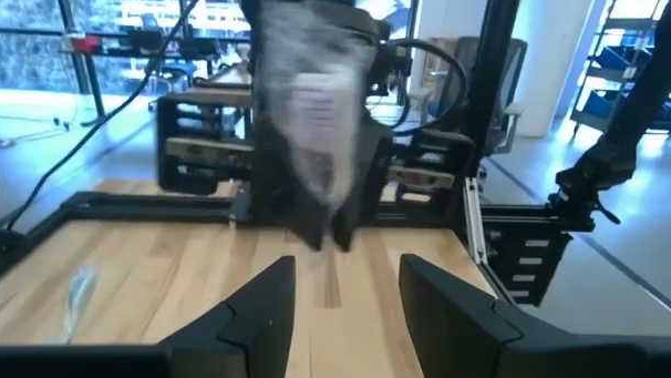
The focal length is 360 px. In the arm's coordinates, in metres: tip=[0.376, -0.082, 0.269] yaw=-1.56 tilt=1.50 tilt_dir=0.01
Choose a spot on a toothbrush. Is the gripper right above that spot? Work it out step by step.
Toothbrush: at (81, 288)
Spot straight below the gripper: below the picture
Error right in the picture ≈ -0.192 m
Error up in the picture ≈ 0.135 m
Picture right, in the arm's axes = (cos(yaw), sin(yaw)) = (cos(-1.56), sin(-1.56)) = (0.011, -1.000)
Picture up, in the arm's axes = (-sin(yaw), cos(yaw)) = (1.000, 0.011)
Move = error right × picture right + error up × picture up = -0.192 × (0.011, -1.000) + 0.135 × (1.000, 0.011) = (0.133, 0.193) m
Target = tip + move = (0.376, -0.082) + (0.133, 0.193) = (0.509, 0.111) m
Length of the move = √(0.133² + 0.193²) = 0.234 m
Lined up (within 0.02 m)? 0.234 ≥ 0.02, so no
